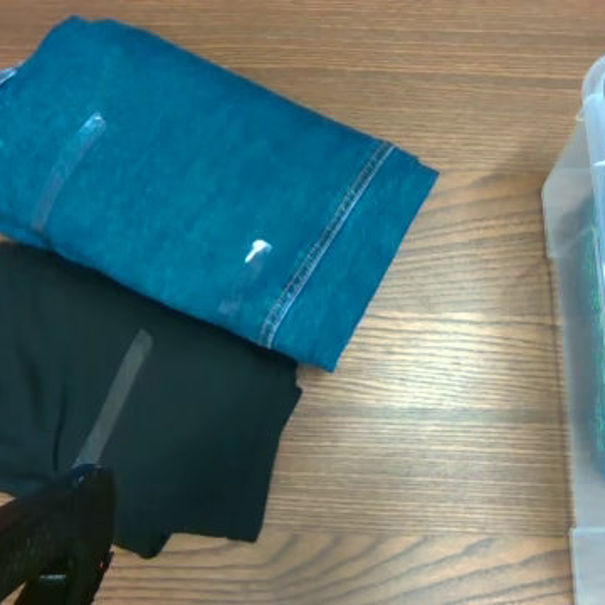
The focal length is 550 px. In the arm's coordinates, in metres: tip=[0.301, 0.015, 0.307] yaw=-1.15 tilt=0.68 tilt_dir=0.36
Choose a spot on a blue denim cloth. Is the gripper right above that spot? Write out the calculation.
Blue denim cloth: pixel (160, 170)
Going straight down, the gripper lands at: (352, 442)
Gap right in the picture ≈ -0.138 m
Gap up in the picture ≈ 0.184 m
Picture right, in the arm's axes = (cos(yaw), sin(yaw)) = (cos(-1.15), sin(-1.15)) = (0.408, -0.913)
Picture up, in the arm's axes = (-sin(yaw), cos(yaw)) = (0.913, 0.408)
Move = gap right × picture right + gap up × picture up = -0.138 × (0.408, -0.913) + 0.184 × (0.913, 0.408) = (0.112, 0.201) m
New position = tip + move = (0.301, 0.015) + (0.112, 0.201) = (0.413, 0.216) m
Distance to move = √(0.112² + 0.201²) = 0.230 m
Lined up (within 0.02 m)? 0.230 ≥ 0.02, so no
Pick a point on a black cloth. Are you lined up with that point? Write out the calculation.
Black cloth: pixel (47, 325)
Going straight down, the gripper lands at: (352, 442)
Gap right in the picture ≈ -0.210 m
Gap up in the picture ≈ 0.077 m
Picture right, in the arm's axes = (cos(yaw), sin(yaw)) = (cos(-1.15), sin(-1.15)) = (0.408, -0.913)
Picture up, in the arm's axes = (-sin(yaw), cos(yaw)) = (0.913, 0.408)
Move = gap right × picture right + gap up × picture up = -0.210 × (0.408, -0.913) + 0.077 × (0.913, 0.408) = (-0.015, 0.223) m
New position = tip + move = (0.301, 0.015) + (-0.015, 0.223) = (0.286, 0.238) m
Distance to move = √((-0.015)² + 0.223²) = 0.224 m
Lined up (within 0.02 m)? 0.224 ≥ 0.02, so no
